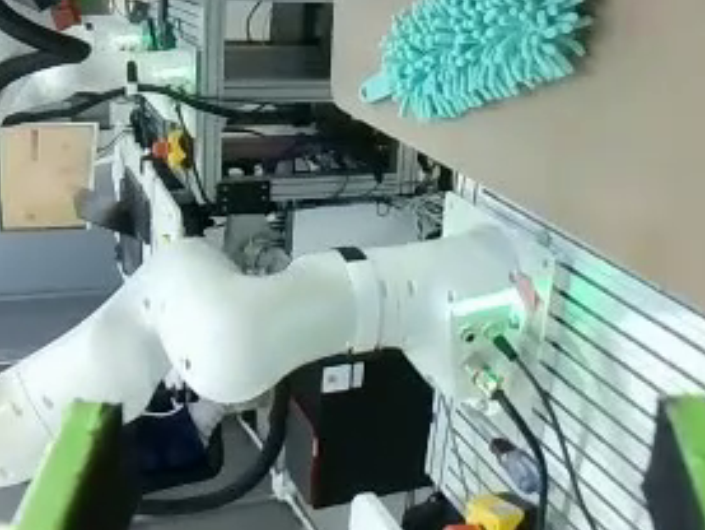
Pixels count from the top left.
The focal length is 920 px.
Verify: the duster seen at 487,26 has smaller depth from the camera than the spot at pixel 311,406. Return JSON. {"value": true}
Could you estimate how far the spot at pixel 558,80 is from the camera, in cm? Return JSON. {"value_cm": 68.4}
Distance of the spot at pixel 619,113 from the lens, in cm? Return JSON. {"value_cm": 62.0}
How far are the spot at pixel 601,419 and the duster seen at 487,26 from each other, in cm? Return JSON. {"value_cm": 42.3}
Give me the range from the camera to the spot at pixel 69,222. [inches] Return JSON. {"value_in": 102.5}
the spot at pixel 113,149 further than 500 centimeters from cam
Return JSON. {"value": false}
